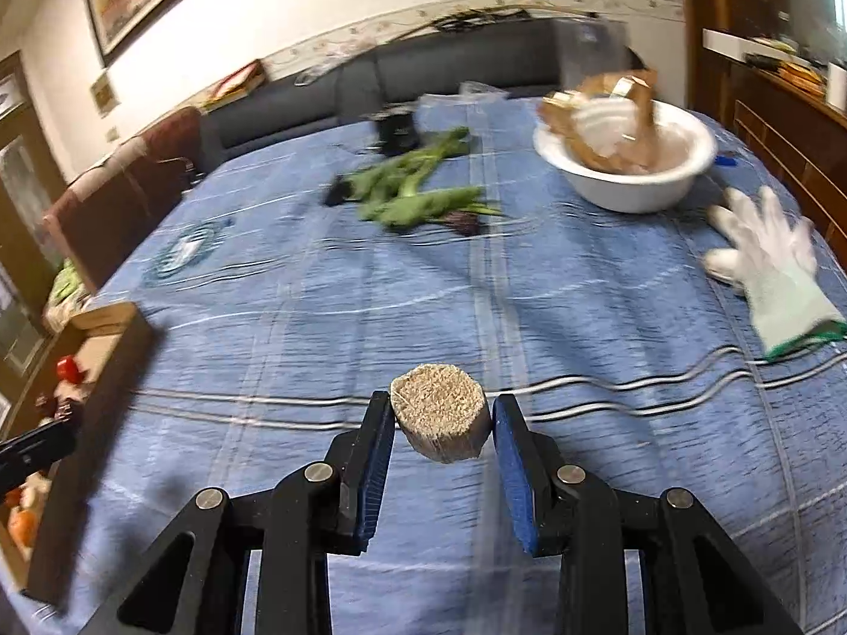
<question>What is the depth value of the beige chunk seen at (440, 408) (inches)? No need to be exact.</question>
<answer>4 inches from the camera.</answer>
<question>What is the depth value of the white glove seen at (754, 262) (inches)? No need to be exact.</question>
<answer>6 inches from the camera.</answer>
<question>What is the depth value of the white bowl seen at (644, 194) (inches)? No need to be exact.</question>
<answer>9 inches from the camera.</answer>
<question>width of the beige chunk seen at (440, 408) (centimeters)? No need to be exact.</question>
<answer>Probably around 3 centimeters.</answer>
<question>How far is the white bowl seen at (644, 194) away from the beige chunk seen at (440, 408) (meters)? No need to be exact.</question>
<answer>My estimate is 0.21 meters.</answer>
